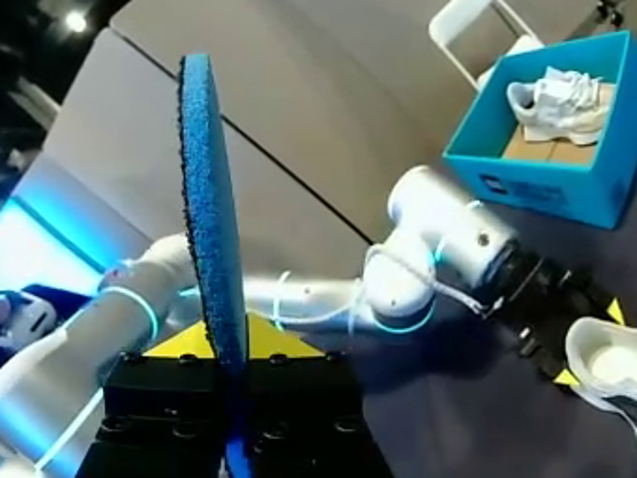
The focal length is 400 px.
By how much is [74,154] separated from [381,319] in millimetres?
1773

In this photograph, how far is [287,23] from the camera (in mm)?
1670

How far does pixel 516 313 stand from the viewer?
45.1 cm

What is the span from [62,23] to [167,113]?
3553mm

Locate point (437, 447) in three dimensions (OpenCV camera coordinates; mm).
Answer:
(199, 328, 541)

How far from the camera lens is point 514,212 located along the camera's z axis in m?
0.720

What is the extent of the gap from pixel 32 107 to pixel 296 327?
4.766 metres

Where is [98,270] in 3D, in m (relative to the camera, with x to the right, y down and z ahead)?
(-1.059, 0.190, 1.719)

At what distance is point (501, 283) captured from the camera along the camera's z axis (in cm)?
46.7

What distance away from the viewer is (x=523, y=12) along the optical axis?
1697 millimetres

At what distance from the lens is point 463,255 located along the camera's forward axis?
49.6 centimetres

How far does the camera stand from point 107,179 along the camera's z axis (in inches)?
67.93

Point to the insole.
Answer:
(214, 253)

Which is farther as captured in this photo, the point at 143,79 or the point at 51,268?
the point at 51,268

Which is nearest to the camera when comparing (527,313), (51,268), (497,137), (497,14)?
(527,313)

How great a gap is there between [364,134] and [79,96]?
1.364 metres

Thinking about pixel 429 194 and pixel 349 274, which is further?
pixel 349 274

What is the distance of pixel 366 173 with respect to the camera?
6.092ft
